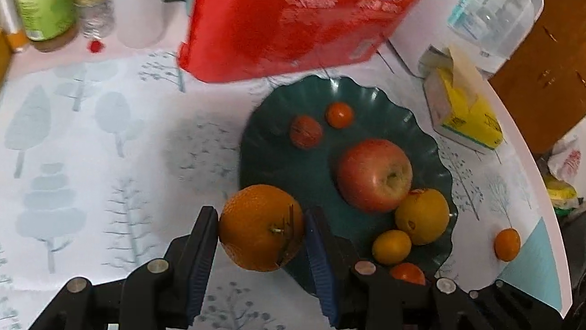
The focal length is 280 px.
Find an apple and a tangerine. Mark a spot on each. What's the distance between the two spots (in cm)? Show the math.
Apple: at (375, 169), depth ≈ 19.8 cm
Tangerine: at (262, 220), depth ≈ 10.5 cm
Difference across the image ≈ 8.9 cm
Depth difference = 19.8 - 10.5 = 9.3 cm
Distance = sqrt(difference across the image^2 + depth difference^2) = sqrt(8.9^2 + 9.3^2) = 12.9 cm
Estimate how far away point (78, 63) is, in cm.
26.9
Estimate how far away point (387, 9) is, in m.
0.260
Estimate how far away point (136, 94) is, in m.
0.263
